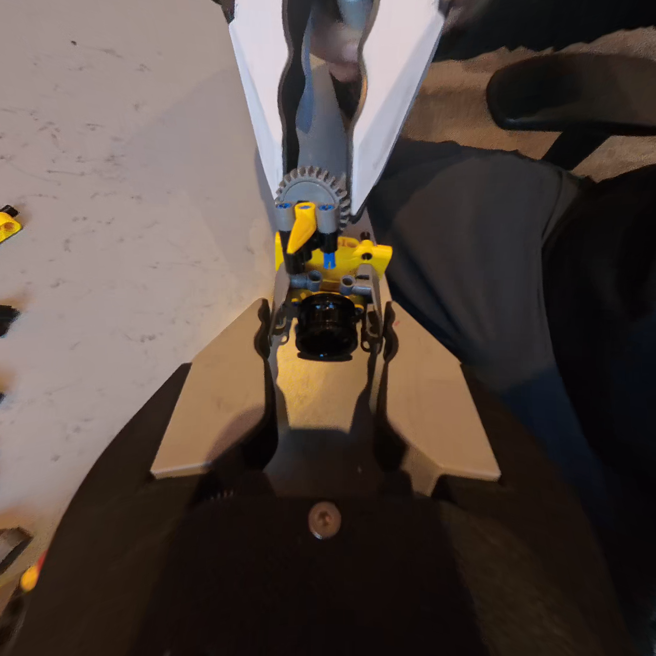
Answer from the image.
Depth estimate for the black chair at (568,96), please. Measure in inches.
Depth: 9.2 in.
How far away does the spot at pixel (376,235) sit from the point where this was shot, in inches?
I'd say 11.5 in.
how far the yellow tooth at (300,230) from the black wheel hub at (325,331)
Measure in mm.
The distance is about 46 mm.
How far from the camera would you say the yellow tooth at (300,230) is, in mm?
Estimated at 95 mm.
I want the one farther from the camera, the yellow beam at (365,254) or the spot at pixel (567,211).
Farther: the spot at pixel (567,211)
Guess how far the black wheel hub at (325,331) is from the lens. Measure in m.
Approximately 0.124 m.
